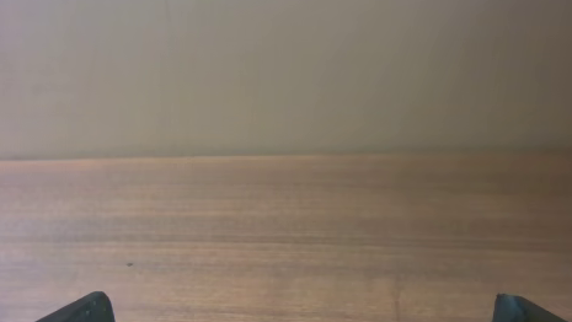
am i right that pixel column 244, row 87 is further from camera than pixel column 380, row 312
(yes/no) yes
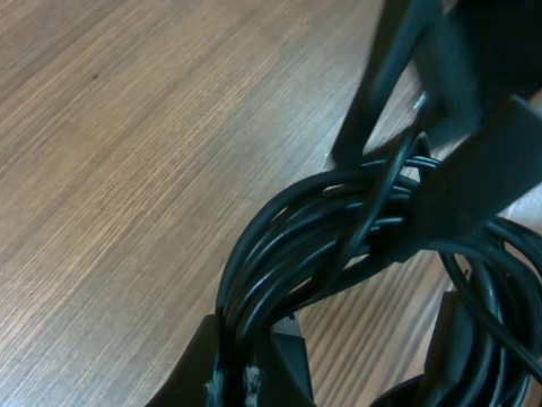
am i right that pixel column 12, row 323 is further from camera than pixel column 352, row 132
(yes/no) yes
